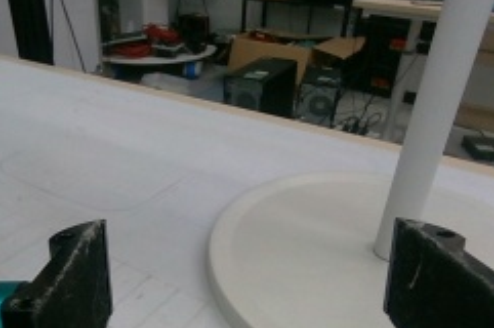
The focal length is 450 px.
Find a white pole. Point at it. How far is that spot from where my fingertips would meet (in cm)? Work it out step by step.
Where the fingertips would meet: pixel (237, 259), depth ≈ 11.2 cm
White pole: pixel (466, 9), depth ≈ 17.9 cm
Forward = object depth - fingertip depth = 17.9 - 11.2 = 6.7 cm
Right of the fingertips ≈ 9.8 cm
Down from the fingertips ≈ -9.7 cm
Total distance = sqrt(forward^2 + right^2 + down^2) = sqrt(6.7^2 + 9.8^2 + (-9.7)^2) = 15.3 cm
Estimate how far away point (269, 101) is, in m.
1.701
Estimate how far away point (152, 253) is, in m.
0.269
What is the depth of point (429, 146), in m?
0.211
